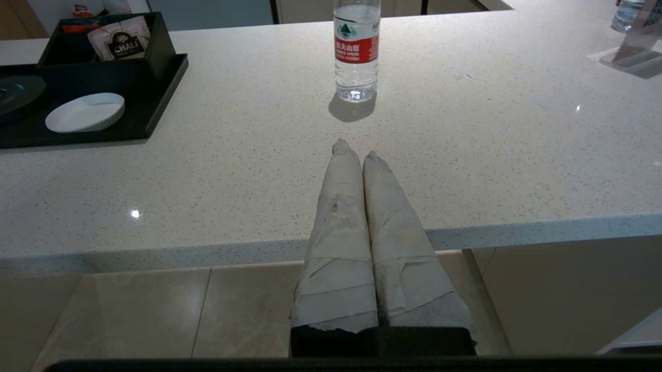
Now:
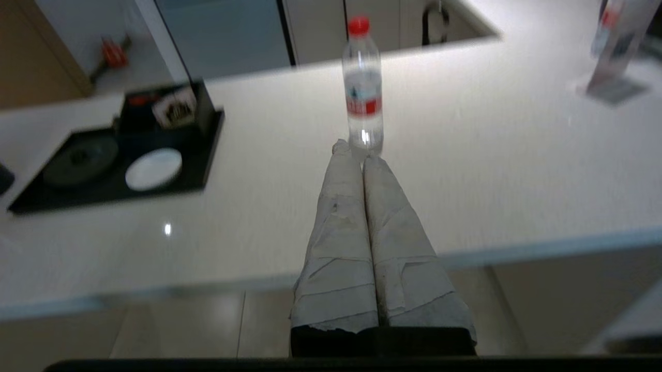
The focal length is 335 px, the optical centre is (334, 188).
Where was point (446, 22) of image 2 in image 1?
out of view
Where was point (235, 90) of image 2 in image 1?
[203, 37]
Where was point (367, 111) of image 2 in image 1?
[360, 53]
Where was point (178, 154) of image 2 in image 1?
[121, 99]
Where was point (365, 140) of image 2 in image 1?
[354, 94]
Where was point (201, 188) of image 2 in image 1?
[144, 138]
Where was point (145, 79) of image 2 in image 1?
hidden
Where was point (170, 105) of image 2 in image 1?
[115, 36]
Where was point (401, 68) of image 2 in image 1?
[398, 29]
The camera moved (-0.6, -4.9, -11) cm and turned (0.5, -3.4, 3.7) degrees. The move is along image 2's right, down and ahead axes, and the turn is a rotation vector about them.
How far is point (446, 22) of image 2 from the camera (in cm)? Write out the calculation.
Match in image 1: out of view, so can't triangulate
Estimated depth ≈ 107.8 cm
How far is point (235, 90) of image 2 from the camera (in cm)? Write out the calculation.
Match in image 1: (203, 37)
Lens distortion: small
Without the rotation = (203, 37) rotated by (-0.5, 3.4, -3.7) degrees = (217, 52)
Parallax in y = 52 - 90 = -38 px
Pixels from centre = 52 - 188 = -136 px
Depth = (focal length × move down - pixels from centre × move ahead) / parallax = (335 × (-4.9) - (-136) × (-11)) / (-38) = (-1641.5 - 1496) / (-38) = -3137.5 / (-38) = 82.6 cm
